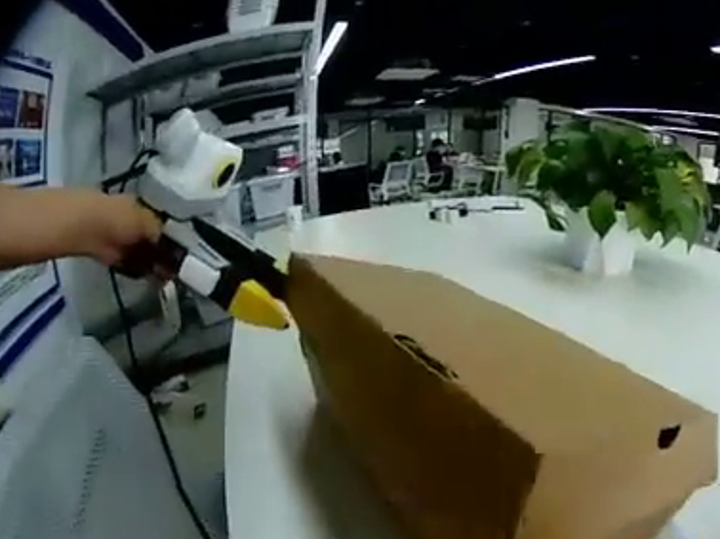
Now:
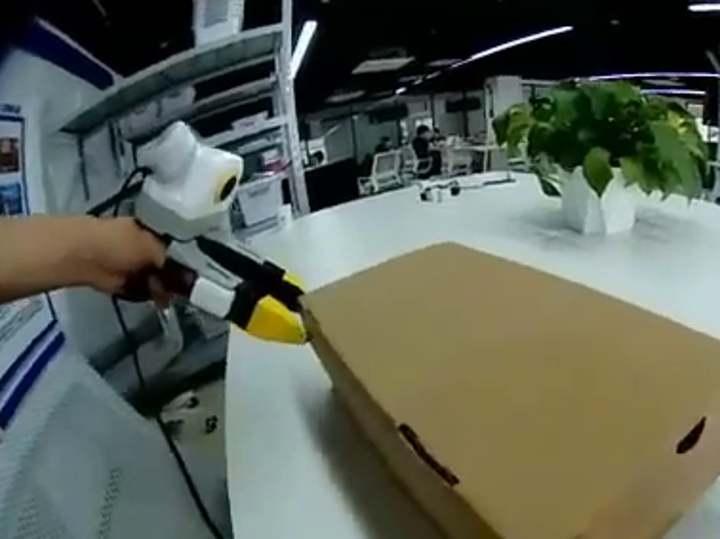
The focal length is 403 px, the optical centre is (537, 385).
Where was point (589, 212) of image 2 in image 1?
[590, 251]
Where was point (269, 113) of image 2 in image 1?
[290, 109]
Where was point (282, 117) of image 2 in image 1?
[302, 115]
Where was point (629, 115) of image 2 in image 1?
[638, 159]
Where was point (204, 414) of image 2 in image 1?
[194, 400]
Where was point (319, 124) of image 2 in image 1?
[337, 125]
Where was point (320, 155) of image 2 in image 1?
[337, 156]
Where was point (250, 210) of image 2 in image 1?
[261, 204]
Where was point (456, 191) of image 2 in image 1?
[464, 213]
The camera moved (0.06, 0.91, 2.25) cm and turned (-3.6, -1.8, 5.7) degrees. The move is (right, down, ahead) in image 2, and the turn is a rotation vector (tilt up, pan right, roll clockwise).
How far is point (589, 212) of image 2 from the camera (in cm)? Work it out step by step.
Same point in image 1: (590, 251)
Lens distortion: too large to triangulate
Depth by eye ≈ 65.6 cm
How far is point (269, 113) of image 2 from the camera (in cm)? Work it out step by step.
Same point in image 1: (290, 109)
Lens distortion: too large to triangulate
Depth by eye ≈ 216.1 cm
